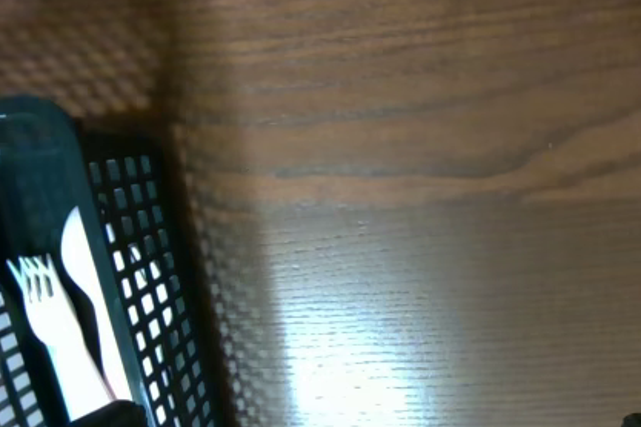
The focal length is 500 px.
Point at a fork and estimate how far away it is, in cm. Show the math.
Pixel: (53, 320)
Edge pixels: (40, 340), (78, 324)
Apparent size = √((78 − 40)² + (340 − 324)²) = 41 px
Actual size ≈ 2.4 cm
Distance = focal length × actual size ÷ apparent size = 500 × 2.4 ÷ 41 = 29.3 cm
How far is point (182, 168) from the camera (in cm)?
26.4
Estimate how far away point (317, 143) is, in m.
0.25
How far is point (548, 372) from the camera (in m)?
0.28
